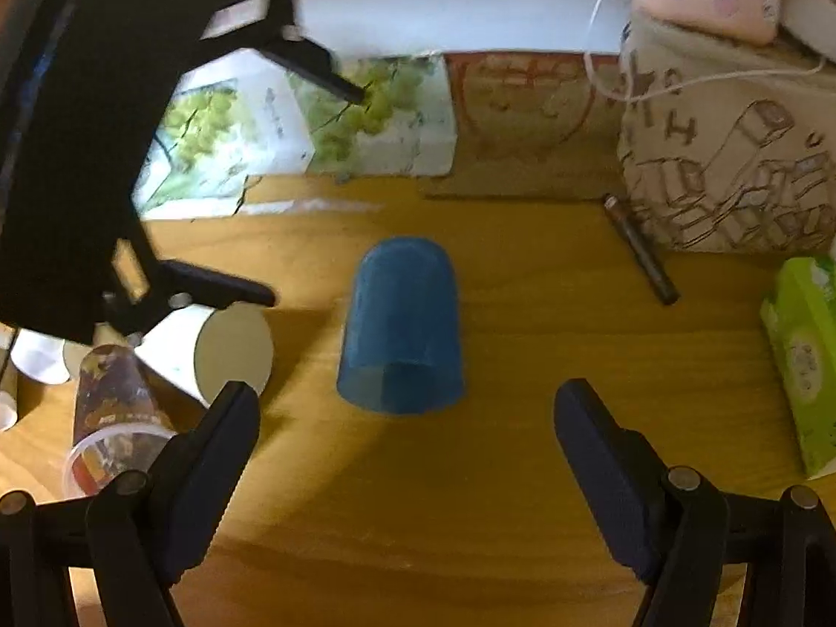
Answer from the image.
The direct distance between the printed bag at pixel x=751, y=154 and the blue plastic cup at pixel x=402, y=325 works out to 25 cm.
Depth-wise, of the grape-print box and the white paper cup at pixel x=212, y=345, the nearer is the white paper cup.
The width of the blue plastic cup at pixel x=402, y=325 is 7 cm.
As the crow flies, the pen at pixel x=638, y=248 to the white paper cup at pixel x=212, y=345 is 30 cm.
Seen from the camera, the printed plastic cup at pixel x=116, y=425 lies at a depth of 20 cm.
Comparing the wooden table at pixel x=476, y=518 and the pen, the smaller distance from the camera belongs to the wooden table.
